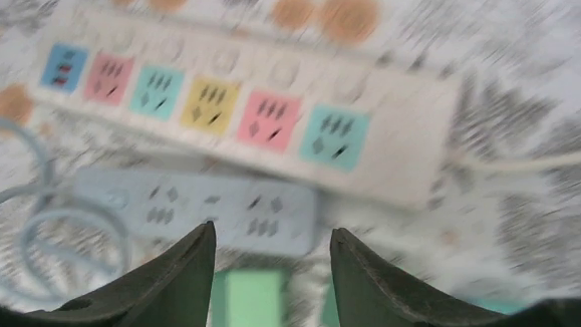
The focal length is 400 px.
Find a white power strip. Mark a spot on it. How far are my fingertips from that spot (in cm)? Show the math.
Where the fingertips would meet: pixel (272, 235), depth ~ 14.9 cm
White power strip: pixel (349, 125), depth ~ 22.9 cm
Ahead = object depth - fingertip depth = 22.9 - 14.9 = 8.0 cm
Right of the fingertips ~ 4.4 cm
Down from the fingertips ~ -5.3 cm
Distance = sqrt(ahead**2 + right**2 + down**2) = sqrt(8.0**2 + 4.4**2 + (-5.3)**2) = 10.6 cm
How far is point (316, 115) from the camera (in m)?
0.236
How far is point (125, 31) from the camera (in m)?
0.281
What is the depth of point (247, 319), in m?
0.234
